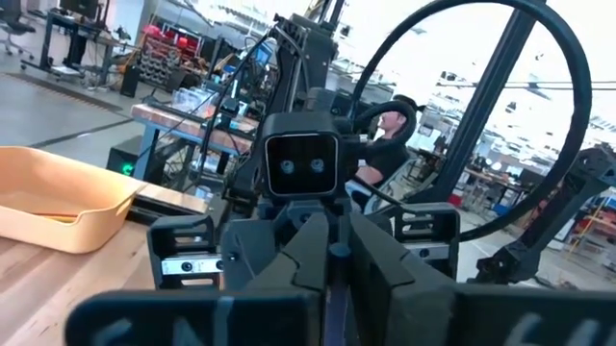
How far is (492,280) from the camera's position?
27.56 inches

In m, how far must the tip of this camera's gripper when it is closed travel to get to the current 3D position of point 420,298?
0.061

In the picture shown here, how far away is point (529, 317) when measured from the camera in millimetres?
37

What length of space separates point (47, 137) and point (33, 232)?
305.9 cm

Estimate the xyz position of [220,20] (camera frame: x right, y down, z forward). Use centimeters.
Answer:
(-129.1, -225.0, 449.1)

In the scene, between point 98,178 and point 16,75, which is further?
point 16,75

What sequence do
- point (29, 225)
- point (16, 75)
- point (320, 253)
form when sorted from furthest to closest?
1. point (16, 75)
2. point (29, 225)
3. point (320, 253)

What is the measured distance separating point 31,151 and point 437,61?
15.520 feet

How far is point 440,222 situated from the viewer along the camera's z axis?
0.673ft

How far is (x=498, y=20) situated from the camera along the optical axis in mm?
4087

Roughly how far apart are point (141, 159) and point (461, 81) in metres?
4.306

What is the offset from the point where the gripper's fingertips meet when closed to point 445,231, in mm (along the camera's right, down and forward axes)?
(78, 17, 94)

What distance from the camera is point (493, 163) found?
178.97 inches

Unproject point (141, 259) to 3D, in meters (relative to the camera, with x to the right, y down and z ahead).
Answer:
(-0.254, 0.126, 0.468)

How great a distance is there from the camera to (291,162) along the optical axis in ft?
0.636

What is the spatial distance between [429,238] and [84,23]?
5.666 m

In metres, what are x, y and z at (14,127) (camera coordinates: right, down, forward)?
(-2.558, -0.420, 2.677)

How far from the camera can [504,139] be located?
14.584 feet

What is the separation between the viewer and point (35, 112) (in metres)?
3.145

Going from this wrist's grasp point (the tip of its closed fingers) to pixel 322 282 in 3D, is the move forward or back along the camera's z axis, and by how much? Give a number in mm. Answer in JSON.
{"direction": "back", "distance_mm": 48}

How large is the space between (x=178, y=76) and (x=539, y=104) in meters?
5.172

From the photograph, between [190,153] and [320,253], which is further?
[190,153]

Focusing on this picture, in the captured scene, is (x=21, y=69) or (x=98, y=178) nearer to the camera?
(x=98, y=178)

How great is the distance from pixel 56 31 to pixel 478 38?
5851 millimetres

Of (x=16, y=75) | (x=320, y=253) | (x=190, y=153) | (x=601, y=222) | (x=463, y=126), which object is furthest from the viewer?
(x=601, y=222)

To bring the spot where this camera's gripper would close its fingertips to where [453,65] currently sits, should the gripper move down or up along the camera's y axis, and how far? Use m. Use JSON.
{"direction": "up", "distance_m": 1.565}

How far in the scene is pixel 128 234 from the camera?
1.679 feet
